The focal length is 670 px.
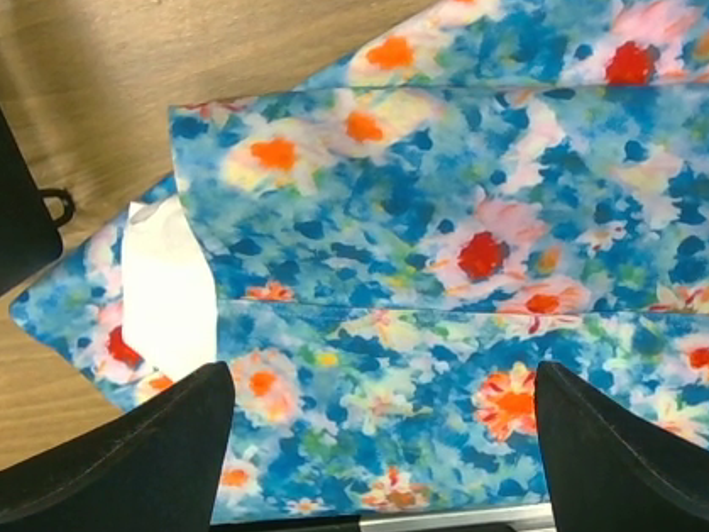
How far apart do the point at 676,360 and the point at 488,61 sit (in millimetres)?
158

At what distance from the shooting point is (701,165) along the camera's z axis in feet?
0.823

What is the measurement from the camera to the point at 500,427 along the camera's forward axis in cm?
31.1

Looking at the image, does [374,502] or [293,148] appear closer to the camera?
[293,148]

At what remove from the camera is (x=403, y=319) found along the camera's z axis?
300 millimetres

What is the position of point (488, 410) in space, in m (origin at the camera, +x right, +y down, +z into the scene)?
(0.064, 0.069, 0.311)

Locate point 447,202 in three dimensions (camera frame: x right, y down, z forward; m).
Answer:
(0.039, -0.026, 0.274)

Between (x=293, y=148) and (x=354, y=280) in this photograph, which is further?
(x=354, y=280)

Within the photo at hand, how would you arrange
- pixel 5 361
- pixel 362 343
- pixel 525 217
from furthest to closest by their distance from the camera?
pixel 5 361 → pixel 362 343 → pixel 525 217

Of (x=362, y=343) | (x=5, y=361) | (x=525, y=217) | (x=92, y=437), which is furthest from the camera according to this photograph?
(x=5, y=361)

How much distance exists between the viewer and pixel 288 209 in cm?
27.1

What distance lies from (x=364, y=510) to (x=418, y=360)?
0.084 meters

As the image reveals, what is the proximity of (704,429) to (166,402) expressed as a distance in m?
0.272

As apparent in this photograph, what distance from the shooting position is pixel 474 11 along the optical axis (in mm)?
251

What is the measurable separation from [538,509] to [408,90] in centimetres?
23.0

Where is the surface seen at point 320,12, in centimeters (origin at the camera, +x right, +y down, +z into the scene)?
(-1.3, -10.2, 27.3)

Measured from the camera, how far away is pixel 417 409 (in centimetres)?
31.4

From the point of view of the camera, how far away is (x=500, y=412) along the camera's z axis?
310 mm

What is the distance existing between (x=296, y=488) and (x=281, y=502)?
0.012 metres

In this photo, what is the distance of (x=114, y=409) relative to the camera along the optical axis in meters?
0.362

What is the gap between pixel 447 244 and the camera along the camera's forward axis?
0.273 meters

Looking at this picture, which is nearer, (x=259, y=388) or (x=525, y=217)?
(x=525, y=217)

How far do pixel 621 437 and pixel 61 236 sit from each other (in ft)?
0.975
